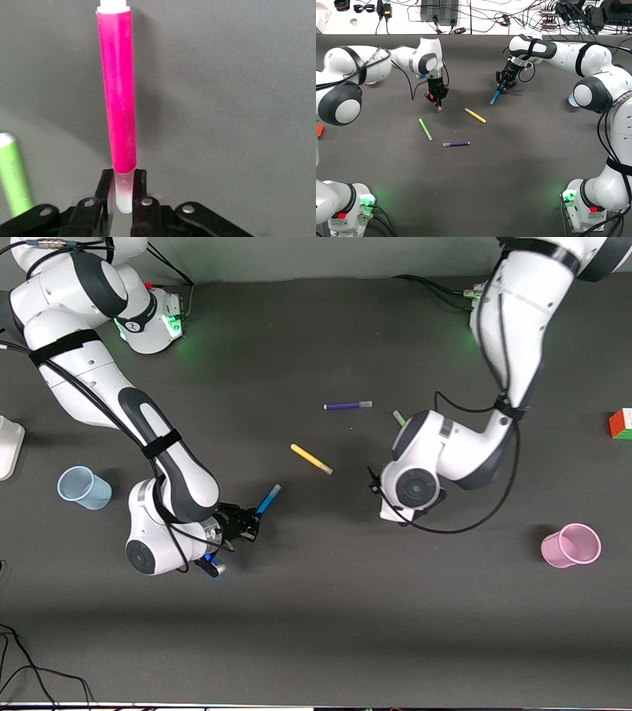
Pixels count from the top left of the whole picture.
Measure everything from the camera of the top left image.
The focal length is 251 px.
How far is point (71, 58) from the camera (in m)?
0.16
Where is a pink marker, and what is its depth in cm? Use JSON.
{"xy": [118, 92], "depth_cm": 12.5}
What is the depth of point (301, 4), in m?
0.12
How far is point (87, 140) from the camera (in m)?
0.19
